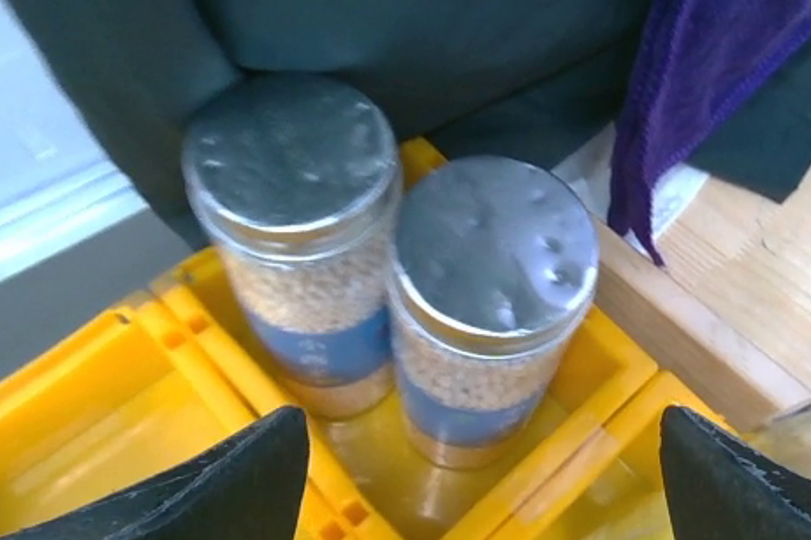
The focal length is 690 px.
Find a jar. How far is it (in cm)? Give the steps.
Location: (495, 252)
Endpoints: (393, 312), (584, 312)
Apparent size = 584 - 393 = 191 px
Actual size ~ 5.2 cm
Depth = focal length * actual size / apparent size = 690 * 5.2 / 191 = 18.8 cm
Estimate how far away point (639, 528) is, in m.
0.259
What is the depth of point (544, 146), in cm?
30.5
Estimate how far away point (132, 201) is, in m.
0.356
